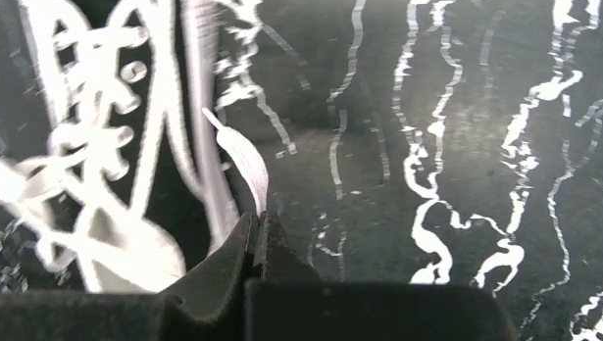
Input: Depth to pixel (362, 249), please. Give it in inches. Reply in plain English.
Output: In this image, the depth of pixel (362, 249) is roughly 10.5 inches.
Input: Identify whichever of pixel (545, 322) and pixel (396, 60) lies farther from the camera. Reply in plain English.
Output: Seen from the camera, of pixel (545, 322) and pixel (396, 60) the further one is pixel (545, 322).
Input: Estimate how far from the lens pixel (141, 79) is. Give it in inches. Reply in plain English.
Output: The estimated depth of pixel (141, 79) from the camera is 7.4 inches.
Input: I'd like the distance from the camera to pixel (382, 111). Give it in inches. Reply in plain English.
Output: The depth of pixel (382, 111) is 9.2 inches.
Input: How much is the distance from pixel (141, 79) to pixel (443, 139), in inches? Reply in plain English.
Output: In the real scene, pixel (141, 79) and pixel (443, 139) are separated by 6.2 inches, point to point.
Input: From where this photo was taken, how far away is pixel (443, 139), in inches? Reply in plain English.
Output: Seen from the camera, pixel (443, 139) lies at a depth of 9.3 inches.
